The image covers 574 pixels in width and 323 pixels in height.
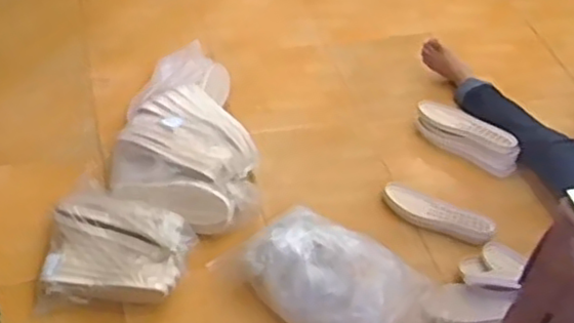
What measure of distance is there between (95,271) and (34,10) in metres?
0.96

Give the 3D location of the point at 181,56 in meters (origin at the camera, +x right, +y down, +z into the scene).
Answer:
(-0.298, -0.297, 1.987)

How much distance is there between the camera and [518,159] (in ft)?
6.69

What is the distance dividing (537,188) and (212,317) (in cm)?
102.9

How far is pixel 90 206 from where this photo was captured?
1644 mm

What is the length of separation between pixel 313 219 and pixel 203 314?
330 millimetres

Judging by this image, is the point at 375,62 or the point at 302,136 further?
the point at 375,62

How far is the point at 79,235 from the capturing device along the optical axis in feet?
5.21

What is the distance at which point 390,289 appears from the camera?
1.52m

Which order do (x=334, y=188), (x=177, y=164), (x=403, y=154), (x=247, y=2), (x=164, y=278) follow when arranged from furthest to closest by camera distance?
(x=247, y=2) → (x=403, y=154) → (x=334, y=188) → (x=177, y=164) → (x=164, y=278)

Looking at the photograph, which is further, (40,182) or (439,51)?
(439,51)

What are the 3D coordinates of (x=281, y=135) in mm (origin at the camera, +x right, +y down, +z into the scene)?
(-16, -72, 1961)

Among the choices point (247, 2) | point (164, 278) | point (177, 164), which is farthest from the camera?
point (247, 2)

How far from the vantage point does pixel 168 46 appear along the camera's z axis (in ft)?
7.24

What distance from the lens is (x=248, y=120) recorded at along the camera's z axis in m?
2.12

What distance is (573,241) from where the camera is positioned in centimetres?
97.1

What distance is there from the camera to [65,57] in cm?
204.6

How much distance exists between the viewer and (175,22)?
232.0cm

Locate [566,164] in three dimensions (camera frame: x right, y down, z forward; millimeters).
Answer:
(771, 9, 1960)

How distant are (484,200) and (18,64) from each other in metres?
1.41

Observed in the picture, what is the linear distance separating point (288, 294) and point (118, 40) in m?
1.04

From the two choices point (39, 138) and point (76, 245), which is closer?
point (76, 245)

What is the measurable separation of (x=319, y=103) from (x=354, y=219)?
0.43 m
